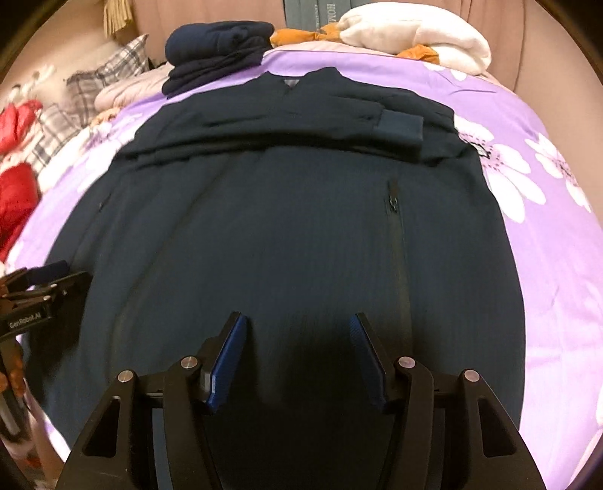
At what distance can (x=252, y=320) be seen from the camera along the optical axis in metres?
0.114

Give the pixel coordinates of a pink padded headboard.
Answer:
(502, 34)

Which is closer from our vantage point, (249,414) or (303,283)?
(249,414)

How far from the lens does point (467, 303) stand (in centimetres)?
10.8

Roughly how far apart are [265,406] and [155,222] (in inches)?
6.12

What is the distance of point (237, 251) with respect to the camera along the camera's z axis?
0.137 meters

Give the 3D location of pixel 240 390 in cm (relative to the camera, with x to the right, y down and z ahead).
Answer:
(-2.8, 6.1, 9.3)

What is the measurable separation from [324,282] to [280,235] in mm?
42

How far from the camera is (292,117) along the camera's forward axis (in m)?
0.226

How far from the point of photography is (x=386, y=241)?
0.443 ft

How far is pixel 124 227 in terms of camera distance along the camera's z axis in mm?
161

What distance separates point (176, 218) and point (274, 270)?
9.3cm

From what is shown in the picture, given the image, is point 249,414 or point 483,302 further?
point 483,302

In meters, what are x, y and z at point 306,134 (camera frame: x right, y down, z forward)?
(0.006, -0.116, 0.197)

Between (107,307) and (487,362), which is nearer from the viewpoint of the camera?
(487,362)

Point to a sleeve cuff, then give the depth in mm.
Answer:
(399, 127), 196 mm

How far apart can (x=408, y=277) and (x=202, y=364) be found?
0.365ft

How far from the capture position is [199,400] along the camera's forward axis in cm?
5.9

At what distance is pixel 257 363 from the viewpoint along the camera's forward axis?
0.101 meters
